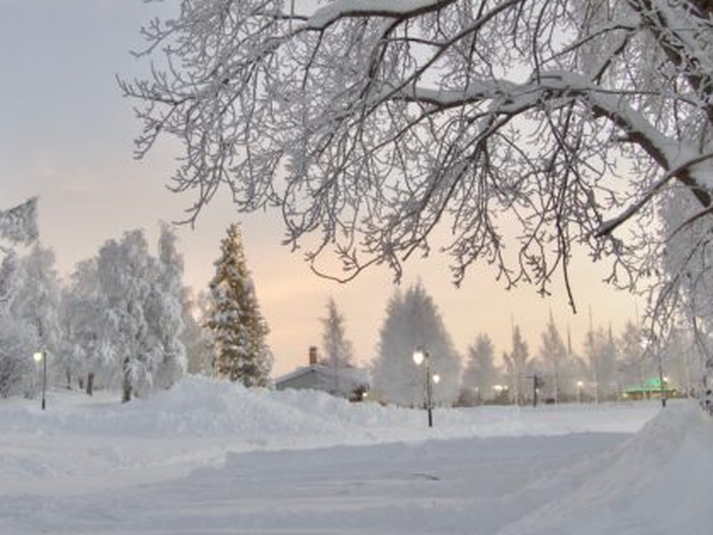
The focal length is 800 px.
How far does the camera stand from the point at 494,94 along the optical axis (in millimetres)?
6573

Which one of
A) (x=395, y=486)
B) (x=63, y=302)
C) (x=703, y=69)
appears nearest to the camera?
(x=703, y=69)

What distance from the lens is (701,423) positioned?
6.63 metres

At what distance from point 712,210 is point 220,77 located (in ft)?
12.6

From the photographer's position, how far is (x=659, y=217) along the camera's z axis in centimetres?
957

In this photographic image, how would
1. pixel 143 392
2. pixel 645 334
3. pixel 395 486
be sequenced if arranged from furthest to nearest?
pixel 143 392 > pixel 395 486 > pixel 645 334

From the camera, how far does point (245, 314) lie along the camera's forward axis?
5042 centimetres

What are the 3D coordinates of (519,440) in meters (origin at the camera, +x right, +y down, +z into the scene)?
(3.75, 3.96, 18.65)

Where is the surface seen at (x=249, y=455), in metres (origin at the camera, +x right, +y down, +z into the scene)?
(-2.27, 3.96, 16.98)

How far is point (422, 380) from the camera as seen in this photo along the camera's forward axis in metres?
63.4

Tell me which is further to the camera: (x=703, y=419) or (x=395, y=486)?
(x=395, y=486)

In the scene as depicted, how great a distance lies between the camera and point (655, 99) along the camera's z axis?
24.1 ft

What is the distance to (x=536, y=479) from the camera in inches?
409

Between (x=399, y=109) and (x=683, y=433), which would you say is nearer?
(x=683, y=433)

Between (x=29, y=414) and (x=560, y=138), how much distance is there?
2882 centimetres

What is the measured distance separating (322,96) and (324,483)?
7.15 metres

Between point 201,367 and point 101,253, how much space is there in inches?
1239

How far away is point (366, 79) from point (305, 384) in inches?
2385

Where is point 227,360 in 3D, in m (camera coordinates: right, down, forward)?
(-8.06, 5.76, 49.80)

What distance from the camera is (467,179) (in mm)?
8306

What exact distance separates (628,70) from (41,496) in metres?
8.67

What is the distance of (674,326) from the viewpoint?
7.07 meters

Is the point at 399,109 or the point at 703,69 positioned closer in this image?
the point at 703,69
